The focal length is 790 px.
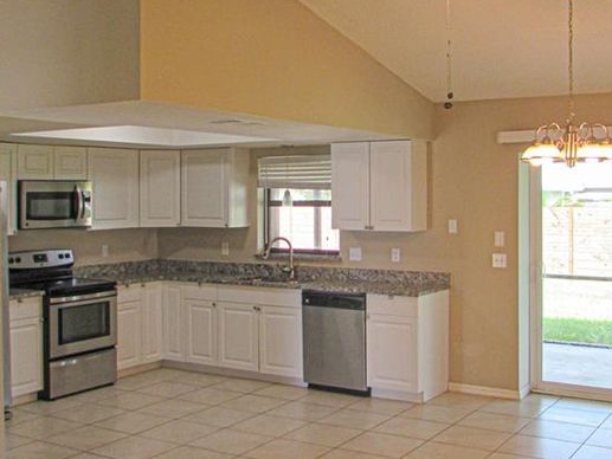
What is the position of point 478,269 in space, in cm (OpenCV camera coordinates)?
(139, 31, 641)

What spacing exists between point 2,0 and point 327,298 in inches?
136

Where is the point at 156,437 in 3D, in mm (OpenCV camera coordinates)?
(-993, 1376, 5327)

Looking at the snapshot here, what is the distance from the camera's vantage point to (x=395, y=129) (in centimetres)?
588

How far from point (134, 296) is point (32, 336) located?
1.13 meters

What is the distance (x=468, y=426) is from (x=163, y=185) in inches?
140

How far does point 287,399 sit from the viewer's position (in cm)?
630

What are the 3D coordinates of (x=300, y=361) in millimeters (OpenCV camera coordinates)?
(-50, 1085, 6607)

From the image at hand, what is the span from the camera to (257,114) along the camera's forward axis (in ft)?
14.1

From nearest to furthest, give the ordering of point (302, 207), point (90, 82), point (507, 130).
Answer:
point (90, 82)
point (507, 130)
point (302, 207)

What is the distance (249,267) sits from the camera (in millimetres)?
7519

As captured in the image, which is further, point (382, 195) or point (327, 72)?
point (382, 195)

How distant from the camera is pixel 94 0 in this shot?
3606mm

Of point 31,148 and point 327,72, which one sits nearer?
point 327,72

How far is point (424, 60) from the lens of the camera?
5.55 m

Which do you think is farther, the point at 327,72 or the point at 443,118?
the point at 443,118

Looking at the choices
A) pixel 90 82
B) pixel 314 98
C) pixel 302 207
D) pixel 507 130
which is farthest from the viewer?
pixel 302 207

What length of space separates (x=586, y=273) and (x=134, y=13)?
4296 mm

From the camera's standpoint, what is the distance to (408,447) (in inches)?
202

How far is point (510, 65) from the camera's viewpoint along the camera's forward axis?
5.46m

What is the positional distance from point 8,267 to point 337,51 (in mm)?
3139

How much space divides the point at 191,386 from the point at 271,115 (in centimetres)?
312

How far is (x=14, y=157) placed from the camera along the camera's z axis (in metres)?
6.17
